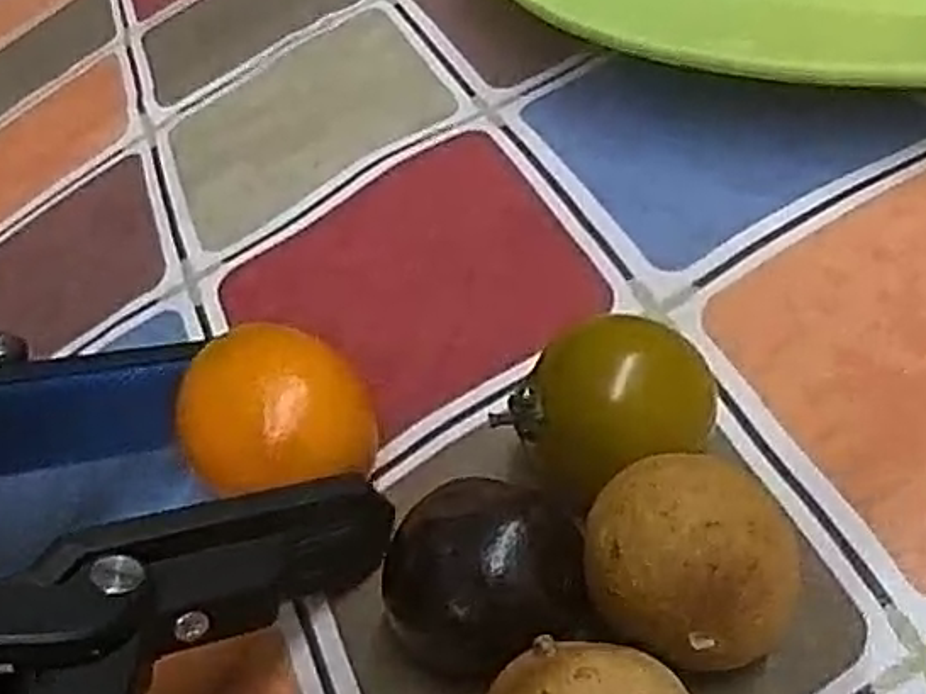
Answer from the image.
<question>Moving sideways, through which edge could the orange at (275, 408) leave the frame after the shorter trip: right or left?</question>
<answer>left</answer>
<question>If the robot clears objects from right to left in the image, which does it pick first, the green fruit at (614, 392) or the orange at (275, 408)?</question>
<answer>the green fruit</answer>
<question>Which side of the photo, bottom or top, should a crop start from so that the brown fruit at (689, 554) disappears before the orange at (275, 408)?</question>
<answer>bottom</answer>
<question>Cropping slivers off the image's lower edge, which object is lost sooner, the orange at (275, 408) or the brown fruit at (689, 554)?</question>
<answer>the brown fruit</answer>
